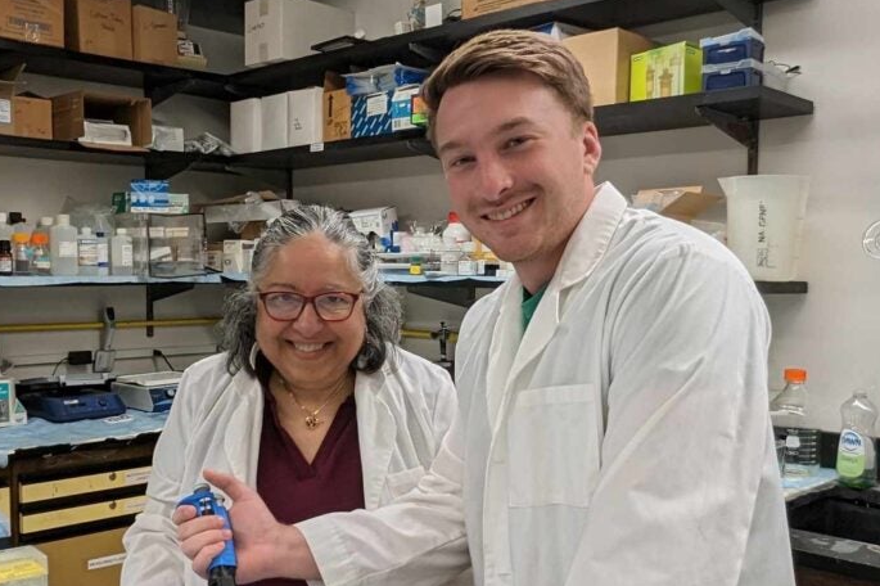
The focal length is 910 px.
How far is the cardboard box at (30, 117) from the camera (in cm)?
345.7
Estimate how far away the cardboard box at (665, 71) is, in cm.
261.9
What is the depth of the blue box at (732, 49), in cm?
246.9
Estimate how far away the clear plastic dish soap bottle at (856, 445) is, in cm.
239.5
